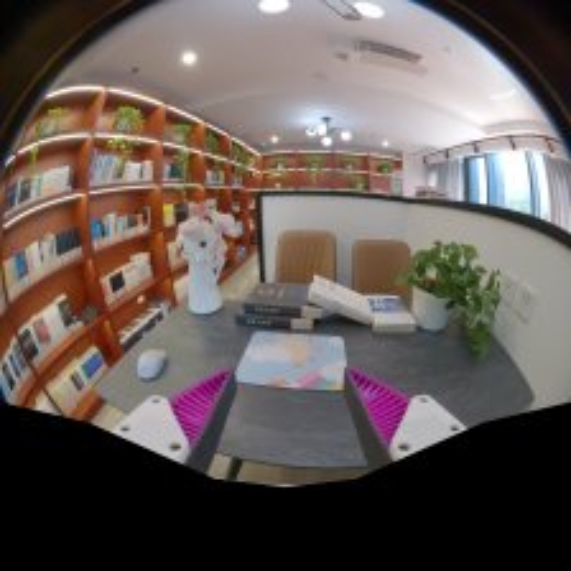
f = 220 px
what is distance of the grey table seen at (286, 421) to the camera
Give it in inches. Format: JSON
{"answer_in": 13.9}
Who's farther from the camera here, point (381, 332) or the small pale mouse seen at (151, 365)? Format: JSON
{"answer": "point (381, 332)"}
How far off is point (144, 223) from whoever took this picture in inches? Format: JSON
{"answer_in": 65.9}
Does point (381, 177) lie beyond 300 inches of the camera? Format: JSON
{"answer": false}
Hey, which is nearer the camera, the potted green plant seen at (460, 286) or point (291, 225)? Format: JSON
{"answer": "potted green plant seen at (460, 286)"}
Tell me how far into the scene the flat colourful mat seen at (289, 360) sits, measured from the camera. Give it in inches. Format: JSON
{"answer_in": 20.2}
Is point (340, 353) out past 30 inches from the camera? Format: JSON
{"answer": false}
